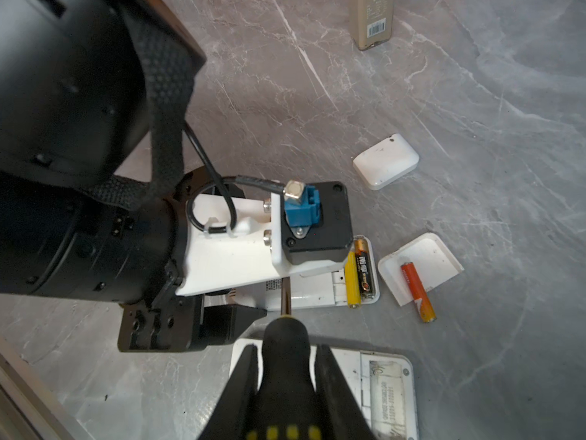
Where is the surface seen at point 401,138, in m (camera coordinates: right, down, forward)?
(0.107, -0.076, 0.255)

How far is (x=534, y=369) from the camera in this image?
0.592ft

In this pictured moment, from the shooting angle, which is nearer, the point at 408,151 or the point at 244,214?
the point at 244,214

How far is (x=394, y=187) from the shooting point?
0.822ft

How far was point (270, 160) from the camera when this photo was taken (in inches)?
11.77

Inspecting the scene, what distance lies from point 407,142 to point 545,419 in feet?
0.71

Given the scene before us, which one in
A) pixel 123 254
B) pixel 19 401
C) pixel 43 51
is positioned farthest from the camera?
pixel 19 401

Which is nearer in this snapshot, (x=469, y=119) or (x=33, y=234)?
(x=33, y=234)

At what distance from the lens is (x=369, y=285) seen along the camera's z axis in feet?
0.69

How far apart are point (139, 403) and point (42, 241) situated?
0.680 feet

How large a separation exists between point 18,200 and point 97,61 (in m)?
0.06

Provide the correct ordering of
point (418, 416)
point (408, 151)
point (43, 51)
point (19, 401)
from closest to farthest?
1. point (43, 51)
2. point (418, 416)
3. point (408, 151)
4. point (19, 401)

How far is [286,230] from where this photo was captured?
11.3 centimetres

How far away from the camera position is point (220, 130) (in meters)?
0.34

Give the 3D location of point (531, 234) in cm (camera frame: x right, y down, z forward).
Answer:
(18.9, 1.1, 20.9)

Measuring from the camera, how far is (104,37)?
65 millimetres

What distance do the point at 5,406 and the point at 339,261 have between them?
40.1 centimetres

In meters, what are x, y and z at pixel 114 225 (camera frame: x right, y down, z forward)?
(-0.081, 0.002, 0.114)

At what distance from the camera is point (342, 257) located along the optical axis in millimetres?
116

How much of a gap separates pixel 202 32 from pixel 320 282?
457 mm

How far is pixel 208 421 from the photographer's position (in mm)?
64

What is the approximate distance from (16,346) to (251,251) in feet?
1.19

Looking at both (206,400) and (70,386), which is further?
(70,386)
